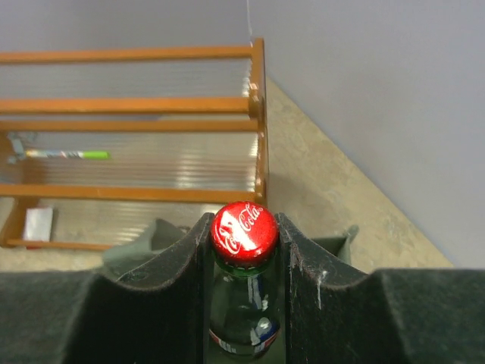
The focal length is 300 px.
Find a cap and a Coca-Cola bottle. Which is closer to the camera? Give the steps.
Cap: pixel (245, 227), depth ≈ 11.2 cm
Coca-Cola bottle: pixel (245, 320), depth ≈ 13.3 cm
Depths: 11.2 < 13.3
Closer to the camera: cap
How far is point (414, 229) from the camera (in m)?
0.529
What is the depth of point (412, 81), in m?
0.399
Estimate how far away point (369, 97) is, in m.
0.484
